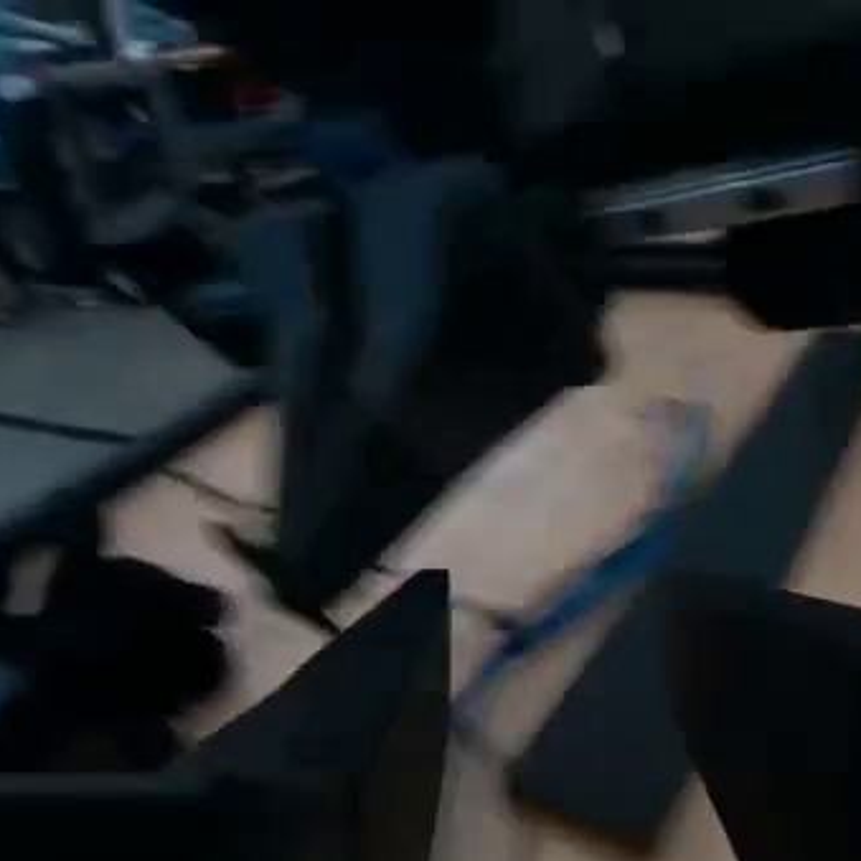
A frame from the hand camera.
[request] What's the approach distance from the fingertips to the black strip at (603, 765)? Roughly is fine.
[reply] 11 centimetres
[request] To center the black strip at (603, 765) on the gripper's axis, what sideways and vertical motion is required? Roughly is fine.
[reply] 2 centimetres right, 12 centimetres down
